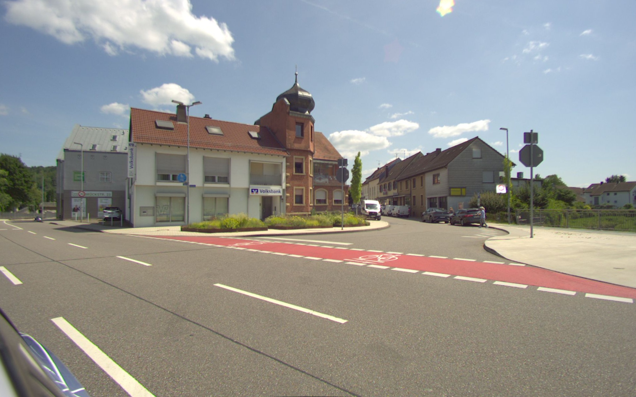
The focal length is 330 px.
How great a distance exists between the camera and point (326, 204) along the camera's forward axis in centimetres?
3416

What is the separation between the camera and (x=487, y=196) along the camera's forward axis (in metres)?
35.6

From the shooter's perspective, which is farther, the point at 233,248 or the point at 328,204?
the point at 328,204

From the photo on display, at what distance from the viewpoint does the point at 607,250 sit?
8.73m

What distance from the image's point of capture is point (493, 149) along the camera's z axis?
3957 cm

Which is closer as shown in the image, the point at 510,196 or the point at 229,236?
the point at 229,236

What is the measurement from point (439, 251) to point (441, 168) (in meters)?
33.0

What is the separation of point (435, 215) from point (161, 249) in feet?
94.0

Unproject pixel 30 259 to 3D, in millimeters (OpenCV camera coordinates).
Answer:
(-8310, 1783, 9721)

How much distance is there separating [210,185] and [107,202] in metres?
23.6

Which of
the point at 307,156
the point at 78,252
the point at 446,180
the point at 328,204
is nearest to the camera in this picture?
the point at 78,252

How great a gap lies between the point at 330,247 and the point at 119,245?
867 cm

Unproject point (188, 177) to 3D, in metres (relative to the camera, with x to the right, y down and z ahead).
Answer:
(-9.65, -1.51, 25.61)

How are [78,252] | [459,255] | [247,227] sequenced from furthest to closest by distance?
[247,227], [78,252], [459,255]

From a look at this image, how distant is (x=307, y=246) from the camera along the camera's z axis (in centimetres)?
1204

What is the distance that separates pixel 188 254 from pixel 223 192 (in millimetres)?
17488

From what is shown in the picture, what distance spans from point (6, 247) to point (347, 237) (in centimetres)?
1440

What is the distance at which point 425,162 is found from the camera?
176ft

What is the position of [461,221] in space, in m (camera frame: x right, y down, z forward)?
(12.93, 2.07, 28.68)

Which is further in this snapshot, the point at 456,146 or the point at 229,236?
the point at 456,146

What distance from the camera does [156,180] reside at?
80.8ft

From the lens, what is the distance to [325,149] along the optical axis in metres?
38.5

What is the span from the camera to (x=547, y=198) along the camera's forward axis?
34160 millimetres
